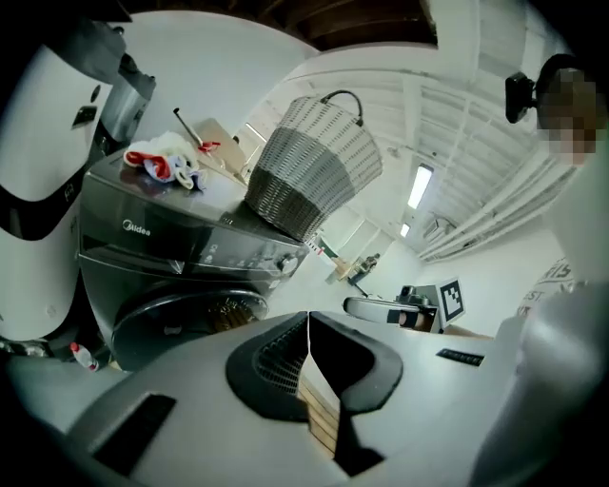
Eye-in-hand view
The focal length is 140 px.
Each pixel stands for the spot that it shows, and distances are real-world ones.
Q1. How long would a straight line from pixel [201, 253] to pixel [342, 112] be?
A1. about 49 centimetres

Q2. Which is more close to camera, pixel [433, 246] or pixel [392, 165]?
A2. pixel [392, 165]

Q3. What's the z-distance of pixel [380, 139] from the camera?
A3. about 178 centimetres

Q4. Distance from pixel [433, 246] to pixel [380, 139]?
A4. about 280 centimetres

Q5. Work out how far pixel [201, 253] is from the camera's viewpoint.
A5. about 23 centimetres

Q6. Tell me the distance from the viewpoint to pixel [426, 219].
A6. about 254 centimetres

